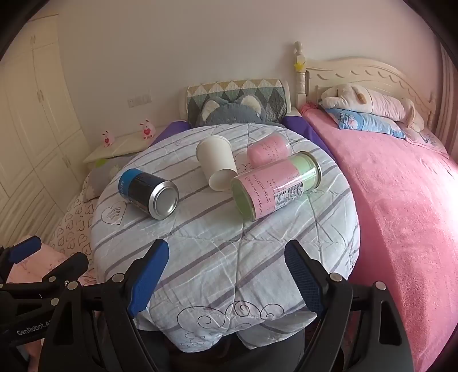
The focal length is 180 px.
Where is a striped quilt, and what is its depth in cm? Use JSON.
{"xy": [226, 279], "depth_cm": 19.3}
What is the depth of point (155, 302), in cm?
18.1
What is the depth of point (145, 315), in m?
0.177
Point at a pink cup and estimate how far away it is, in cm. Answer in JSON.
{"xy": [274, 147], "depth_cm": 31.1}
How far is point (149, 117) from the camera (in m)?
1.369
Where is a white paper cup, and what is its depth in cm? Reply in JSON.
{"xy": [213, 151], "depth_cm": 30.8}
